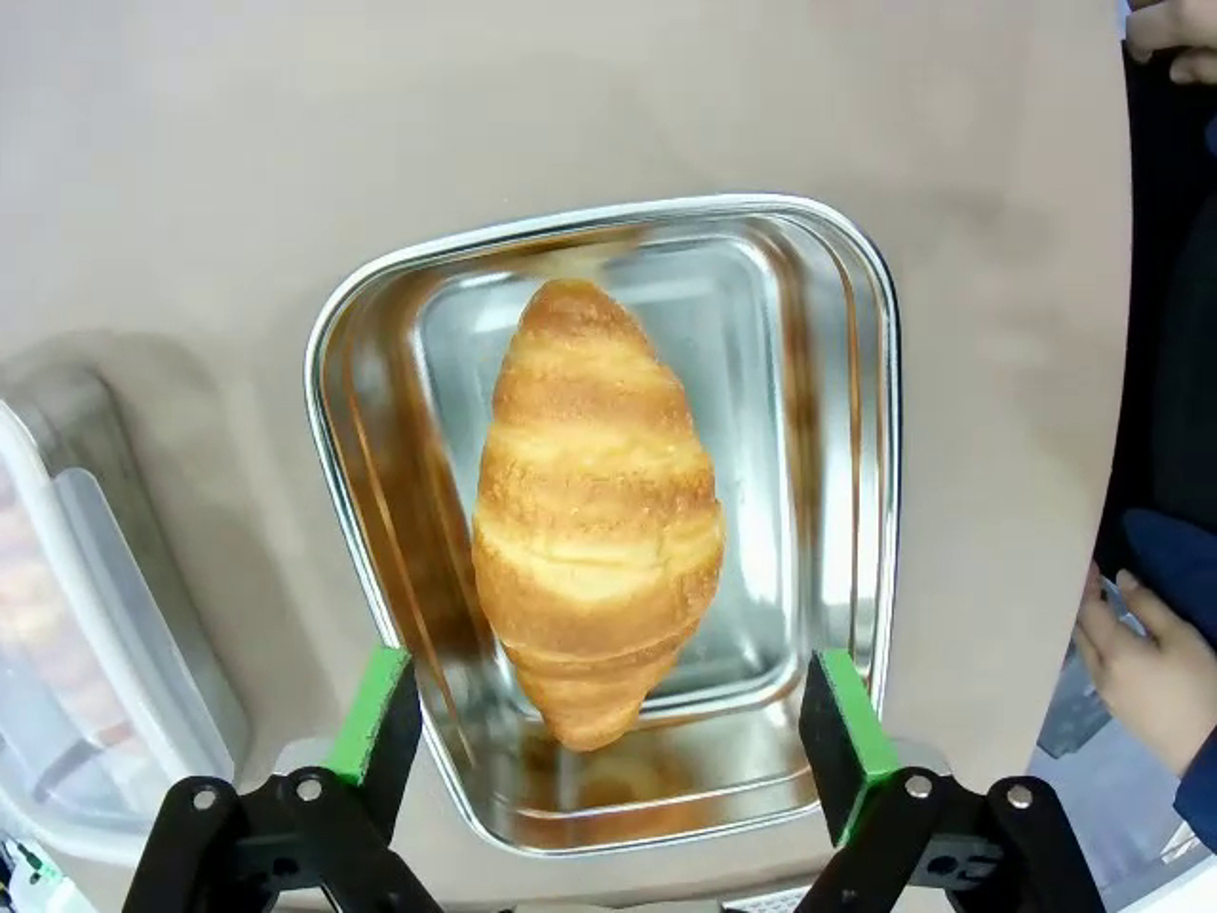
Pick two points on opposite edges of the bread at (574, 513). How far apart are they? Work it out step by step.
Physical size ≈ 6.4 cm
Endpoints: (478, 500), (722, 535)
Size in the image = sqrt((722 - 478)^2 + (535 - 500)^2) = 246 px
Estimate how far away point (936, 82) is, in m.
0.166
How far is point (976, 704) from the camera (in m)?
0.260
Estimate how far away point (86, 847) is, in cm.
19.2
